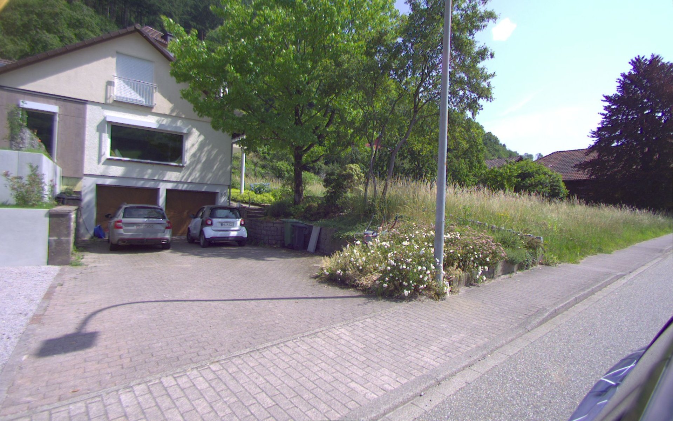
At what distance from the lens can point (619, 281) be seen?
23.6ft

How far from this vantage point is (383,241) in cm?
747

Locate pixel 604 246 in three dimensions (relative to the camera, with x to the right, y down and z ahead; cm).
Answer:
(908, 129, 1159)

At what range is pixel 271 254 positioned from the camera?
35.3 ft

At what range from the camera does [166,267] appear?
26.3 feet

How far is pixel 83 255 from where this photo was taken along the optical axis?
31.4ft

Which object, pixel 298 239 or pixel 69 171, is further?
pixel 69 171

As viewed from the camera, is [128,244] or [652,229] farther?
[652,229]

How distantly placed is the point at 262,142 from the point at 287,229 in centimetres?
476

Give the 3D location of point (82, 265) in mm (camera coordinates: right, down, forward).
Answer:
(-5828, 1316, 8114)

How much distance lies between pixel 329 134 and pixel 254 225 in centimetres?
482

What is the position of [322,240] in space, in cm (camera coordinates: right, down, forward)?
(-34, 115, 1213)

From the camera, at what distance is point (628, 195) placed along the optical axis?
29618mm

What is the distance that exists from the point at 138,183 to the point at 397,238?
12.7 metres

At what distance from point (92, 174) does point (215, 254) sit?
776cm

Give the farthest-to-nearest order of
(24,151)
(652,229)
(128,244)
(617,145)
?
(617,145)
(652,229)
(128,244)
(24,151)

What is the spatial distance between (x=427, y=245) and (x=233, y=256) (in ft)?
19.6

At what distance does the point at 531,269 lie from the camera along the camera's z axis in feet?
24.5

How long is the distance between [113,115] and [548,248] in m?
16.4

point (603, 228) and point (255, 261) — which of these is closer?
point (255, 261)

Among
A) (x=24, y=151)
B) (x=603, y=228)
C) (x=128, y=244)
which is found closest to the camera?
(x=24, y=151)

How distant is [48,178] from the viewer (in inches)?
399

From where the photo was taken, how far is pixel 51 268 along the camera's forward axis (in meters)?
7.41
